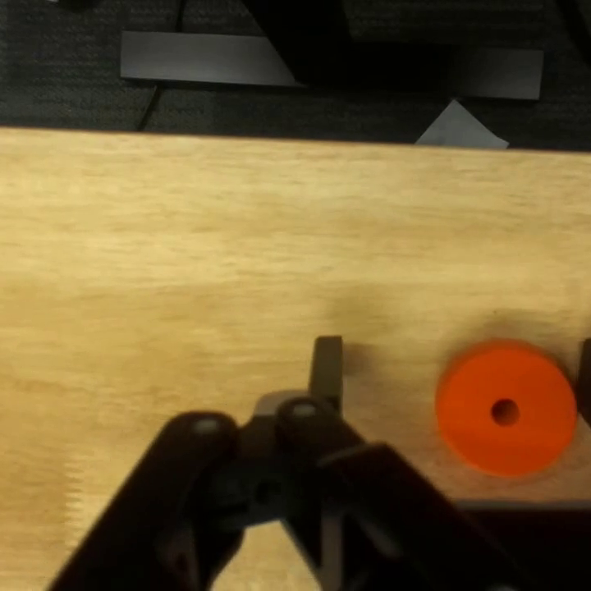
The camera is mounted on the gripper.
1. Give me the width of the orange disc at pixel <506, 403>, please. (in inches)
1.5 in
